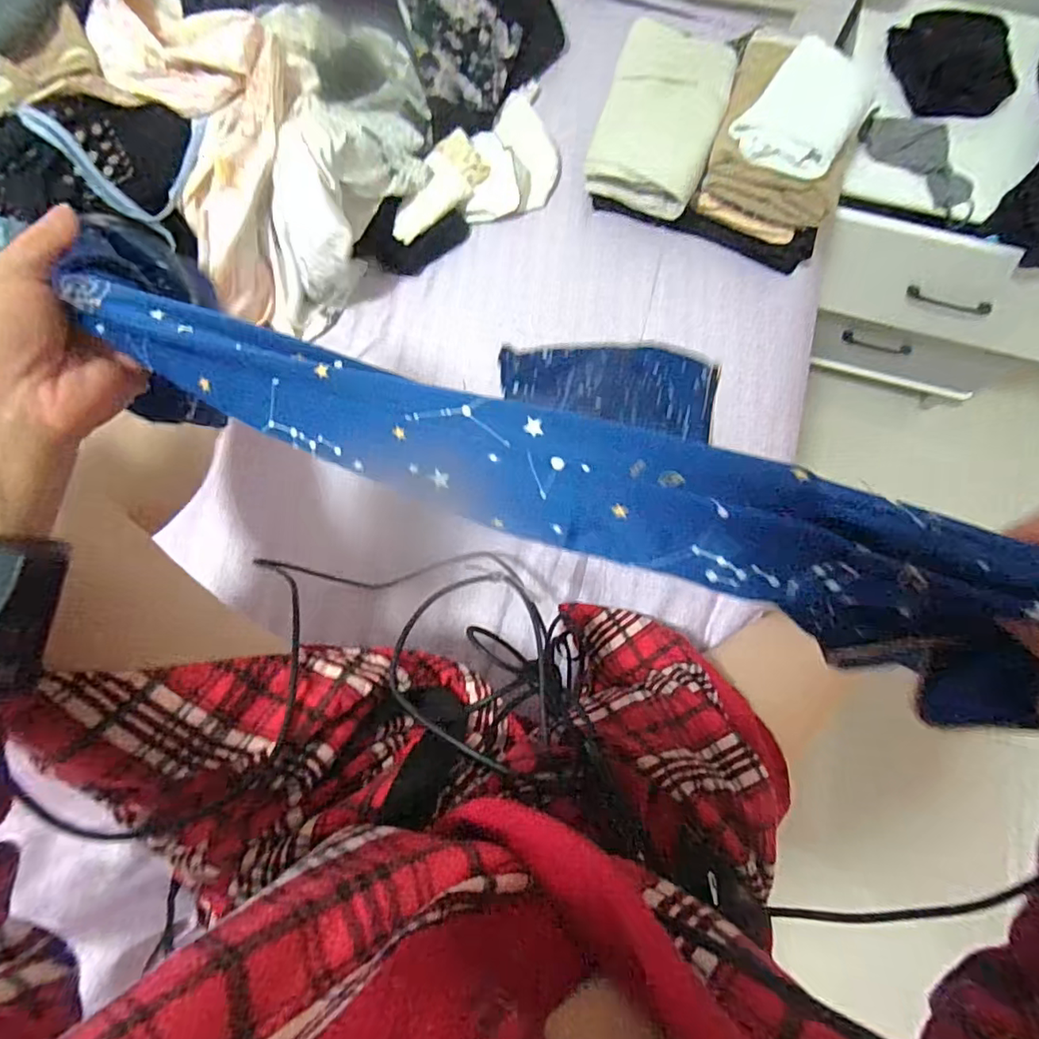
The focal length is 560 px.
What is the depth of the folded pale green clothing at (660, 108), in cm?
72.1
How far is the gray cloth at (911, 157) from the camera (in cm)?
77.2
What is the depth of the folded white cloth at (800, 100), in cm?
68.1
